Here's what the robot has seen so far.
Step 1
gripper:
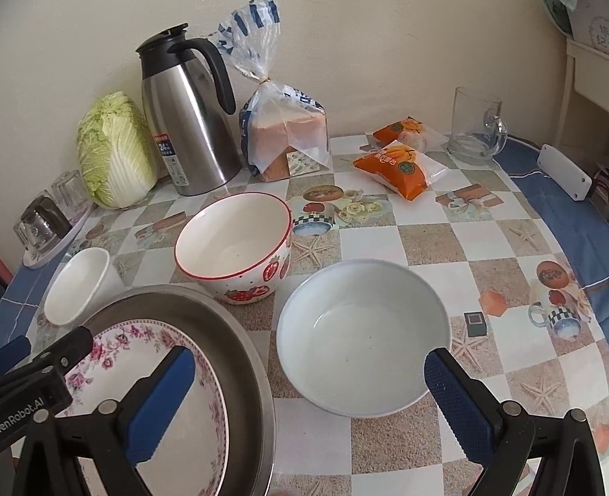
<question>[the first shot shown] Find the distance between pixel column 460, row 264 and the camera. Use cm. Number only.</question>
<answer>25</answer>
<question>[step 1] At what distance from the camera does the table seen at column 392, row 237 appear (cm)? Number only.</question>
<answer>29</answer>
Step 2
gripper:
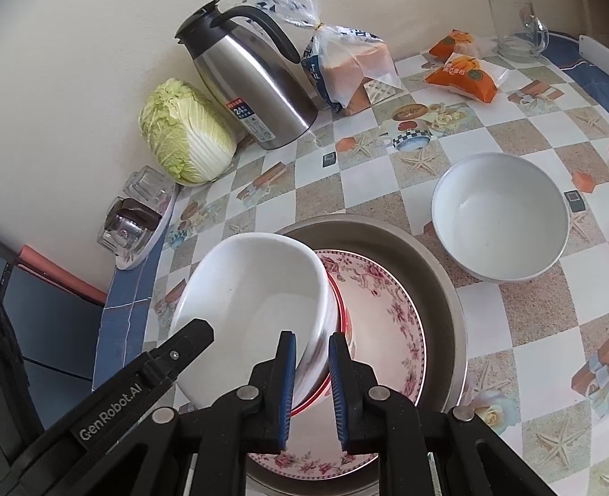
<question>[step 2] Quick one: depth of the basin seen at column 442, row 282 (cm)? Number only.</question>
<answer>16</answer>
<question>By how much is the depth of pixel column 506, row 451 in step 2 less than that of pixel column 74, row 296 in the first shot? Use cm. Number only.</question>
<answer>23</answer>
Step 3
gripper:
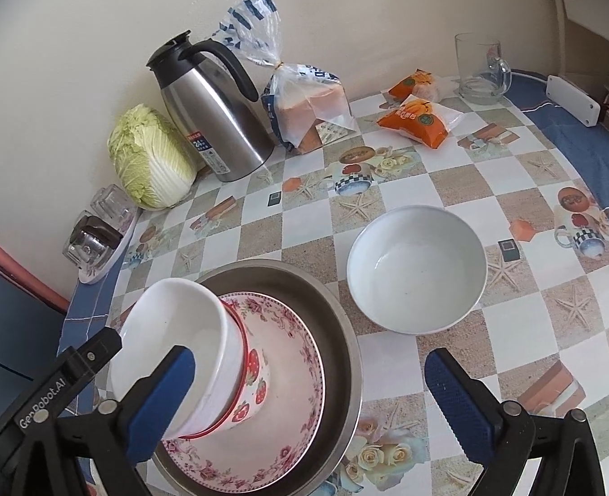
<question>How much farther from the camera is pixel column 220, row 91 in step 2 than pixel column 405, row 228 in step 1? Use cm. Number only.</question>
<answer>8</answer>
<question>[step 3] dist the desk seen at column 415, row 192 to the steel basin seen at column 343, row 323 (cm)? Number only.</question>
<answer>20</answer>
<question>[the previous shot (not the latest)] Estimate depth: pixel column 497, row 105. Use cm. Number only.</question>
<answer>27</answer>
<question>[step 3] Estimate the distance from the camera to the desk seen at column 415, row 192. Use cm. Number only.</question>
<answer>31</answer>
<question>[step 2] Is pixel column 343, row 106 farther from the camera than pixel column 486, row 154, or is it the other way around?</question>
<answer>pixel column 343, row 106</answer>
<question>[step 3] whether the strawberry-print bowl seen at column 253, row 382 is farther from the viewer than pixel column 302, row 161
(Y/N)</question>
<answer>N</answer>
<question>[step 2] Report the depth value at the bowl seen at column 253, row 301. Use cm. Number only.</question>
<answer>19</answer>
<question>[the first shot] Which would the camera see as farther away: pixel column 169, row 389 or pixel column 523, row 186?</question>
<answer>pixel column 523, row 186</answer>
